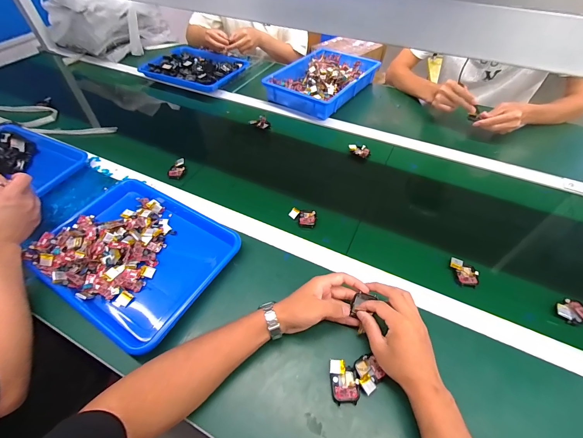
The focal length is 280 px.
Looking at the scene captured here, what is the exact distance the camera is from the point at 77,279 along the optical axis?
47.3cm

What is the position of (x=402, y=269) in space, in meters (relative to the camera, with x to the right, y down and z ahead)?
(0.212, 0.096, 0.541)

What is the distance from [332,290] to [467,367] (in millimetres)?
229

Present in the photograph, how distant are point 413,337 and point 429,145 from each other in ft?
1.893

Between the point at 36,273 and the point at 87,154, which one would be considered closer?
the point at 36,273

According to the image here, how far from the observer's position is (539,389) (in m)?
0.394

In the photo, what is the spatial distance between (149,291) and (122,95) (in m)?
0.987

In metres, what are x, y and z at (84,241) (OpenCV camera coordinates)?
(-0.379, 0.042, 0.521)

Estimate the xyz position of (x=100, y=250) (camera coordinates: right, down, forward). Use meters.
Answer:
(-0.345, 0.056, 0.512)

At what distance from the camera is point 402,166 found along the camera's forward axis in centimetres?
70.3

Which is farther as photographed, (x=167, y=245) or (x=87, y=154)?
(x=87, y=154)

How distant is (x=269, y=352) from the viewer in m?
0.431

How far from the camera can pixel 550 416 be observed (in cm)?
37.5

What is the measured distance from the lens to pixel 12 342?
40.3 centimetres

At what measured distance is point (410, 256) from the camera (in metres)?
0.544

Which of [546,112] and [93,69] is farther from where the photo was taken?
[93,69]

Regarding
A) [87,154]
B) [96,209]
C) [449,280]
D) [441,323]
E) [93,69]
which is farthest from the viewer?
[93,69]

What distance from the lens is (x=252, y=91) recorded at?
3.282 ft

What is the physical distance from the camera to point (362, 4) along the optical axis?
255 mm

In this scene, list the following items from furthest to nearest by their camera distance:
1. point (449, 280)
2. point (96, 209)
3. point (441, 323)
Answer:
point (96, 209)
point (449, 280)
point (441, 323)

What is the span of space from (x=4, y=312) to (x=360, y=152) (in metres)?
0.737

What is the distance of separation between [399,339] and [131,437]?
1.129ft

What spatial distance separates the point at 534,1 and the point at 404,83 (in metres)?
0.755
